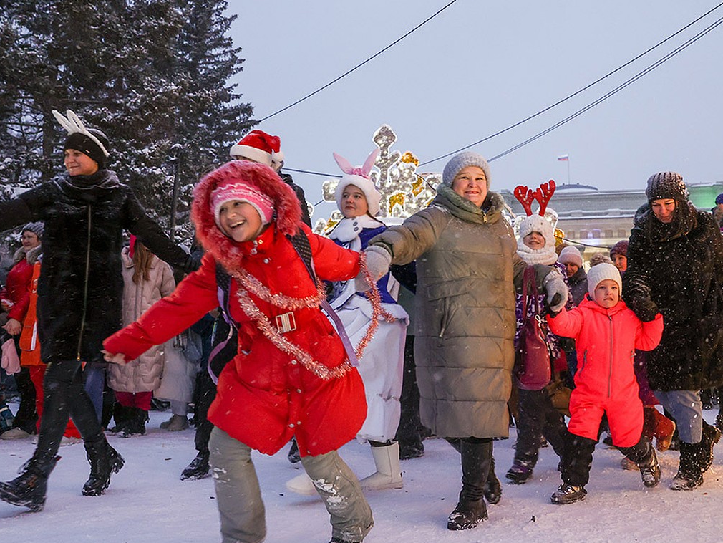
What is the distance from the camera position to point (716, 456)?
232 inches

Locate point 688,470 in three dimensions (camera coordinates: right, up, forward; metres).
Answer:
(2.06, -1.25, 4.82)

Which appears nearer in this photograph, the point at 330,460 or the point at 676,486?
the point at 330,460

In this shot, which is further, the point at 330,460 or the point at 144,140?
the point at 144,140

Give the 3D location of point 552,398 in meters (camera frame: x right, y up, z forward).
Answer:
(1.30, -0.87, 5.26)

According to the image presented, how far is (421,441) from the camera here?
670 centimetres

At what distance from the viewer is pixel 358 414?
11.4ft

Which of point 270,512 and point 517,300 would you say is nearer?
point 270,512

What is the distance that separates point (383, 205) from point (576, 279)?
31.5 ft

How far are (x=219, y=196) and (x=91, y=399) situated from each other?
2.41 metres

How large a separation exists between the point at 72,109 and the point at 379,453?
52.2 ft

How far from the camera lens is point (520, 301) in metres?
4.88

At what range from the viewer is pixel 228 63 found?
98.2 ft

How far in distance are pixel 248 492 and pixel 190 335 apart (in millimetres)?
4807

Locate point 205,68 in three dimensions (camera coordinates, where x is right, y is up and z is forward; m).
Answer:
(-5.88, 7.68, 29.41)

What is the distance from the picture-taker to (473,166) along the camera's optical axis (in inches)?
172

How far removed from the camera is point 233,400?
3316mm

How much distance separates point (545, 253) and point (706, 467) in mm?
1837

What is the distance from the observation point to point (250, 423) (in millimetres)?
3259

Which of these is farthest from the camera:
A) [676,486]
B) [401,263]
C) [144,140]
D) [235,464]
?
[144,140]

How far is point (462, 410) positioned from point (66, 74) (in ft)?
55.9

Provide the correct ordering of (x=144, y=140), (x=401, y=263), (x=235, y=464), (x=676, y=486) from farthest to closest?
(x=144, y=140)
(x=676, y=486)
(x=401, y=263)
(x=235, y=464)

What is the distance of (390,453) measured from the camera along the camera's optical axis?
4.95 m
